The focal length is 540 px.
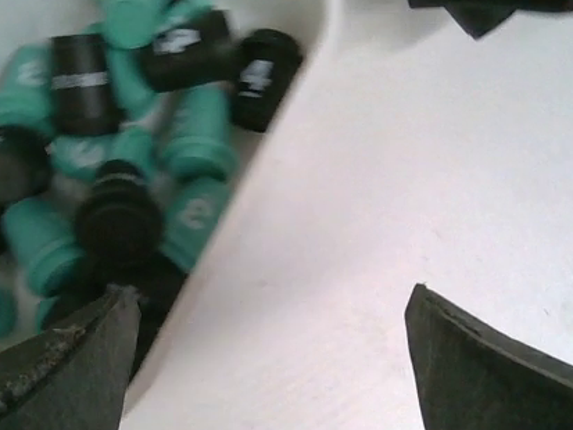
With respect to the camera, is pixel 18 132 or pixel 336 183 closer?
pixel 18 132

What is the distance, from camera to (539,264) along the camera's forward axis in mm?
273

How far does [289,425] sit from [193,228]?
0.323 ft

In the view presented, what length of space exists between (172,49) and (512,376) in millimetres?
203

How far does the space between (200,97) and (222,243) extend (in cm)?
8.8

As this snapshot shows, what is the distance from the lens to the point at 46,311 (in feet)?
0.727

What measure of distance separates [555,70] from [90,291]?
26.8 cm

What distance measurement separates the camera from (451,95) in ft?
0.983

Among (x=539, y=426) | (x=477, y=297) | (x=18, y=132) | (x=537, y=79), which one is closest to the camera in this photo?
(x=539, y=426)

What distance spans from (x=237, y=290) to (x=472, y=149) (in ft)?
0.465

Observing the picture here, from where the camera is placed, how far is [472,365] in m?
0.106

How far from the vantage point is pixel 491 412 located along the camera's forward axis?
0.319 ft

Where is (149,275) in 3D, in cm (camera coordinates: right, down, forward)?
(-5.8, 2.5, 22.3)

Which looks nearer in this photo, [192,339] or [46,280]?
[46,280]

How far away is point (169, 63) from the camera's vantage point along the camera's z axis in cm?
24.5

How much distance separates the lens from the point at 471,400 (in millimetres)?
106

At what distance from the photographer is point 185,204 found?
241 mm

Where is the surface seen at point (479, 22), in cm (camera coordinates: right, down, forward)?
(8.6, -8.6, 25.4)

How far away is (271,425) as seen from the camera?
0.790 feet

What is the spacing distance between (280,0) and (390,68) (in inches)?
2.83

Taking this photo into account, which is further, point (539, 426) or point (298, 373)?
point (298, 373)

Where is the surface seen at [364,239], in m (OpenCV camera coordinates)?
(0.038, 0.012, 0.271)

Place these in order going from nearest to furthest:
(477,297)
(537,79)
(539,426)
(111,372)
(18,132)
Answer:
(539,426), (111,372), (18,132), (477,297), (537,79)
